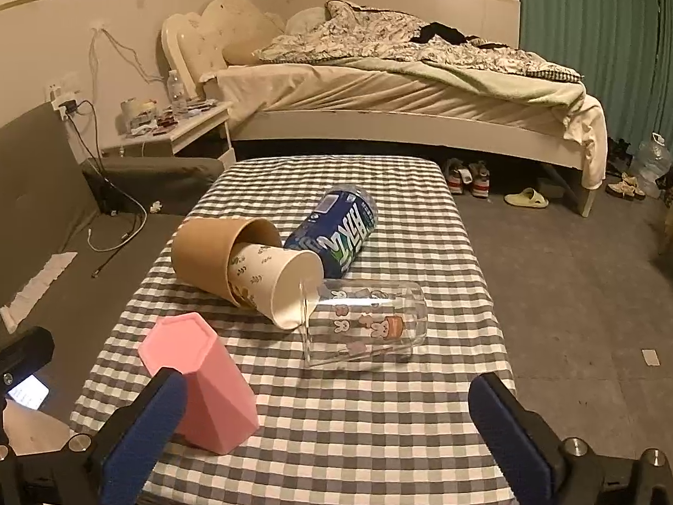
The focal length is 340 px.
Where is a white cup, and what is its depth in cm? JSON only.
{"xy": [269, 278], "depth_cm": 27.6}
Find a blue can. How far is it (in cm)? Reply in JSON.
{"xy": [336, 229], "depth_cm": 32.1}
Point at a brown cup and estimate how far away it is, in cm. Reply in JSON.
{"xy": [202, 244], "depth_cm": 29.8}
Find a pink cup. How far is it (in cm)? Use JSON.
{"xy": [220, 417], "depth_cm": 20.0}
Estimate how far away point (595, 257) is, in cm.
113.7
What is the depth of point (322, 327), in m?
0.25
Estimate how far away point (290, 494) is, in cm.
19.6
